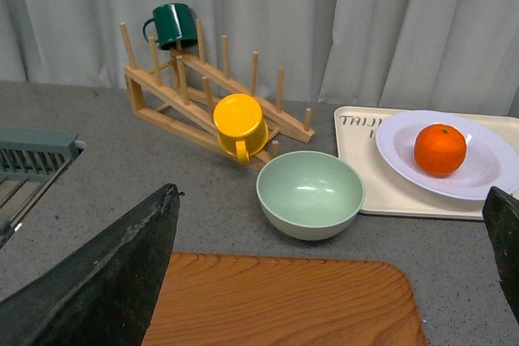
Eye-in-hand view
Distance between end-effector fingertips and the wooden board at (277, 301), in inches? Answer: 12.5
